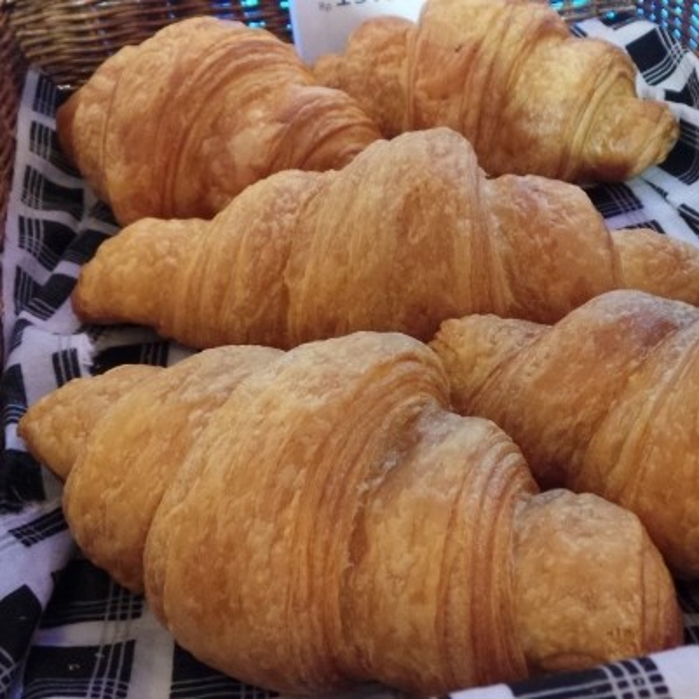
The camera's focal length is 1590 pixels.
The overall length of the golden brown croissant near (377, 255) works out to 16.0 cm.
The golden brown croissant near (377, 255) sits 39.9 cm from the camera.
